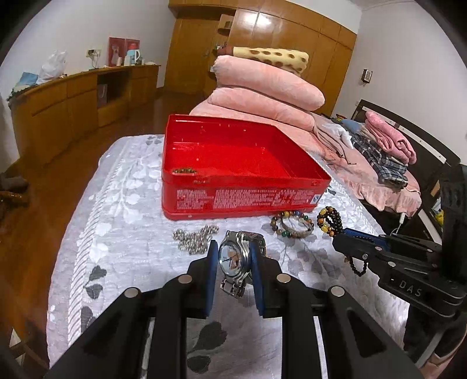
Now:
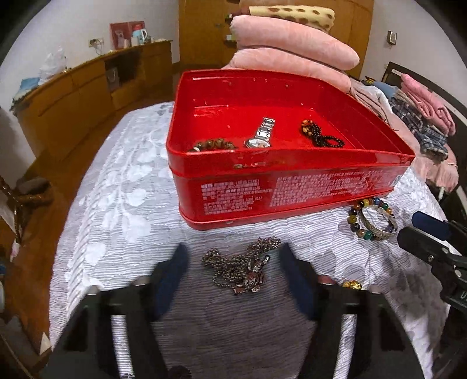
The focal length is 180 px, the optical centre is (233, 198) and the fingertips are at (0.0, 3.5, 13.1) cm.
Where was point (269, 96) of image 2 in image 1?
[230, 138]
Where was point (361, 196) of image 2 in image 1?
[282, 209]
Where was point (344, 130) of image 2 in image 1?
[284, 163]
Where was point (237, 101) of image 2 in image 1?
[205, 140]
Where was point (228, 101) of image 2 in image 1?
[199, 140]
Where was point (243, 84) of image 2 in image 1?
[211, 128]
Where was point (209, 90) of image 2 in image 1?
[186, 131]
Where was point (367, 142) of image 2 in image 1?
[298, 172]
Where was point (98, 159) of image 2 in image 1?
[101, 171]
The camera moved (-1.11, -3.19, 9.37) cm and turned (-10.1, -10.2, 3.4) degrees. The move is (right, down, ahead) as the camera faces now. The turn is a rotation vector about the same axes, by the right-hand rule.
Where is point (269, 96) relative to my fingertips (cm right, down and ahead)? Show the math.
Match in image 1: (230, 138)
Lens distortion: too large to triangulate
Depth ≈ 27.0 cm
Right of the camera ≈ 6.2 cm
Down from the camera ≈ -17.6 cm
Offset = (right, down, depth) - fingertips = (6.2, -17.6, 27.0) - (0.0, 3.5, 13.1) = (6.2, -21.1, 13.9) cm
Between the fingers? no
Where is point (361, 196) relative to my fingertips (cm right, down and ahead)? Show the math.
Match in image 1: (282, 209)
Lens distortion: too large to triangulate
Depth ≈ 14.3 cm
Right of the camera ≈ 12.5 cm
Down from the camera ≈ -0.2 cm
Offset = (right, down, depth) - fingertips = (12.5, -0.2, 14.3) - (0.0, 3.5, 13.1) = (12.5, -3.7, 1.2) cm
Between the fingers? no
